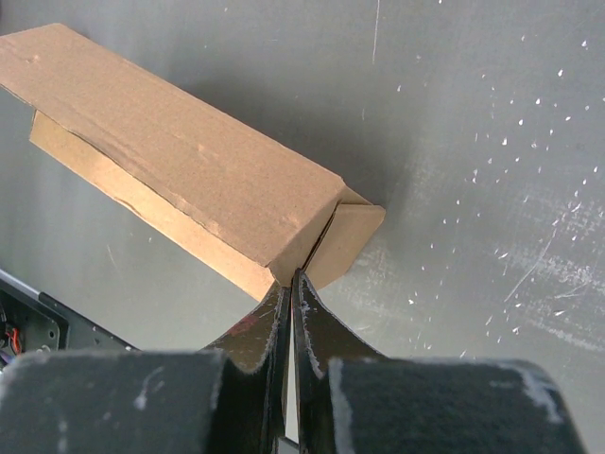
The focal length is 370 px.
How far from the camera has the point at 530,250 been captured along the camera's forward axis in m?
0.194

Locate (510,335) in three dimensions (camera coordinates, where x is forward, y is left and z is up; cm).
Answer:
(20.3, -11.5, -5.8)

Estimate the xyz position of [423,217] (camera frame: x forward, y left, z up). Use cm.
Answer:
(21.4, -7.0, 0.8)

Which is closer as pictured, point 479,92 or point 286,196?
point 286,196

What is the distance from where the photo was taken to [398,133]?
0.214 m

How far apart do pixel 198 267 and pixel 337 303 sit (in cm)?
11.4

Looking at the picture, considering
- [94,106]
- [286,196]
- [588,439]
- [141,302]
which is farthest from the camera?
[141,302]

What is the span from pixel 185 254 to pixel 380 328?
0.157m

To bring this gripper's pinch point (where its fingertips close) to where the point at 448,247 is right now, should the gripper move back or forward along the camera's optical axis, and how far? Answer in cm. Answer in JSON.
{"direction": "forward", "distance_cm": 6.1}

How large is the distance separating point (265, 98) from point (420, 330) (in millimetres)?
177

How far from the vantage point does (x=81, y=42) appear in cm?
18.5

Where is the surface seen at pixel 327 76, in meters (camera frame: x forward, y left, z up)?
(0.226, -0.015, 0.094)

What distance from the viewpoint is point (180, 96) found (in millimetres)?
165

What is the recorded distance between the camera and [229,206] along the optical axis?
0.431 ft

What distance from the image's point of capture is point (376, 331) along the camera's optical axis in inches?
9.20

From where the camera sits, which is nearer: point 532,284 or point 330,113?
point 532,284

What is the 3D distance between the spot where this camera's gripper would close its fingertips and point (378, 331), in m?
0.108

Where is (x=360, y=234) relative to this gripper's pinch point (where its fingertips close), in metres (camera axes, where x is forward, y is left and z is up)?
(0.049, -0.035, 0.018)

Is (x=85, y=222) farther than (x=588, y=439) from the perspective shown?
Yes

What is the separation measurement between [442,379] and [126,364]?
28 millimetres

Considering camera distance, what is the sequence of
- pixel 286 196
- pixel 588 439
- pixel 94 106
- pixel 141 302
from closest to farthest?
pixel 286 196 → pixel 94 106 → pixel 588 439 → pixel 141 302

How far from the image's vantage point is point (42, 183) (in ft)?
1.150

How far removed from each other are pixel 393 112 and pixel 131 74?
0.139 metres

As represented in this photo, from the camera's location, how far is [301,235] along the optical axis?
131 millimetres

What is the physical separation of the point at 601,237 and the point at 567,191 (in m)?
0.028

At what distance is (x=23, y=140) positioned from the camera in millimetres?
353

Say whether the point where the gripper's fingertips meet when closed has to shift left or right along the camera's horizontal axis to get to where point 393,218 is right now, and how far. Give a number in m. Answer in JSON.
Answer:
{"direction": "right", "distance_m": 0.058}
